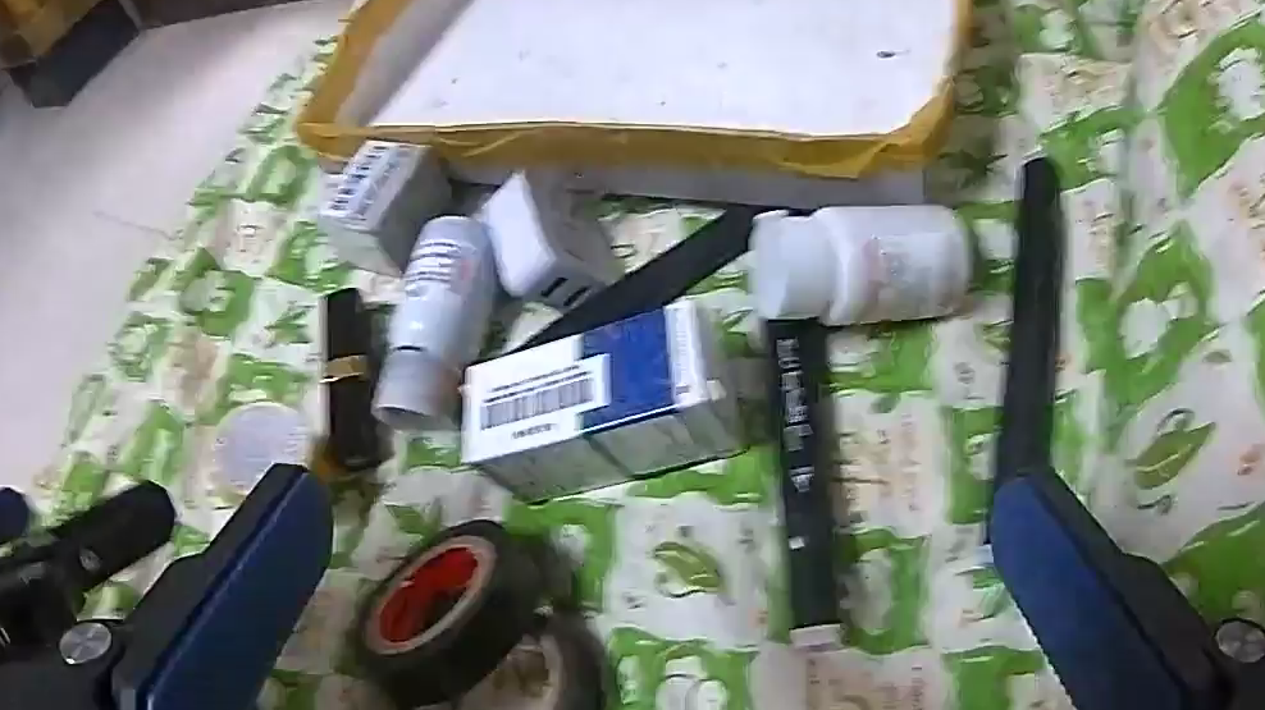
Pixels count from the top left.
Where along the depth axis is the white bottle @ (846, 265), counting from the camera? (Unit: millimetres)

231 mm

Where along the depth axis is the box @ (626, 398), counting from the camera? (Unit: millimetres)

220 mm

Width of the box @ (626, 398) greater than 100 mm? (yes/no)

no

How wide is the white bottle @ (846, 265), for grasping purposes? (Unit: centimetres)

3.6 cm

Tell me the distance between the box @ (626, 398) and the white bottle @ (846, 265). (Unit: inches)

3.0 in

